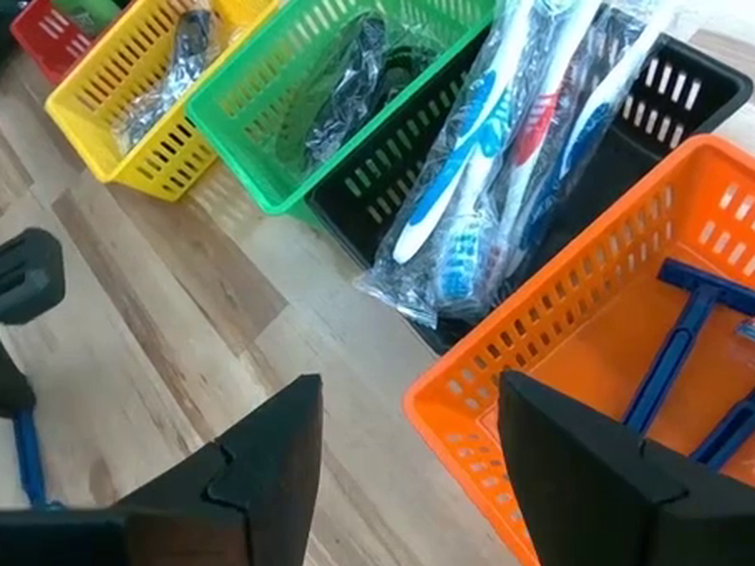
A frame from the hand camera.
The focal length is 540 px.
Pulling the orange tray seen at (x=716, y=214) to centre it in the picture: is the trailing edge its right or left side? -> right
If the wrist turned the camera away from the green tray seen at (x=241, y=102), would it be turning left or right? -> right
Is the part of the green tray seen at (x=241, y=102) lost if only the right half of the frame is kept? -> yes
